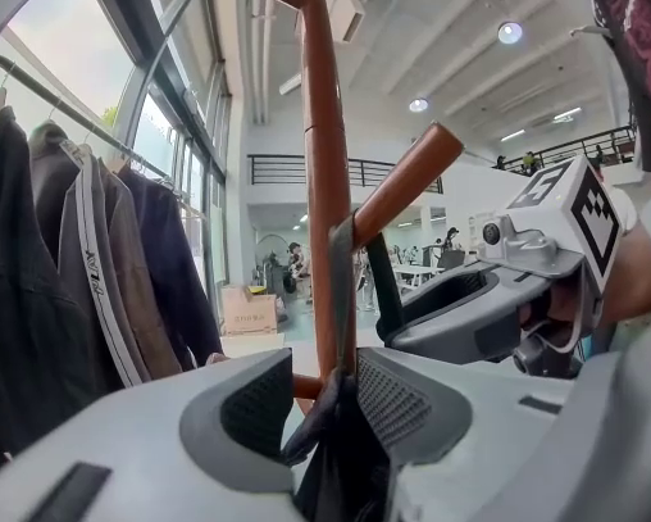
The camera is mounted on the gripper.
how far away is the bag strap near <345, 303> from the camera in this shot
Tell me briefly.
The camera sees the bag strap near <345, 303> at a depth of 104 mm.
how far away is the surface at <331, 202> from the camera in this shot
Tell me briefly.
The camera sees the surface at <331, 202> at a depth of 113 mm.
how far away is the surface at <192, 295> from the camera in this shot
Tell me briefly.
The camera sees the surface at <192, 295> at a depth of 508 mm.
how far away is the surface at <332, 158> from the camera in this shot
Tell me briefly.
The camera sees the surface at <332, 158> at a depth of 115 mm.
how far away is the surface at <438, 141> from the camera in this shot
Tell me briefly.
The camera sees the surface at <438, 141> at a depth of 69 mm.
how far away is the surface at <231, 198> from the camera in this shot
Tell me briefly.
The camera sees the surface at <231, 198> at a depth of 3202 mm.
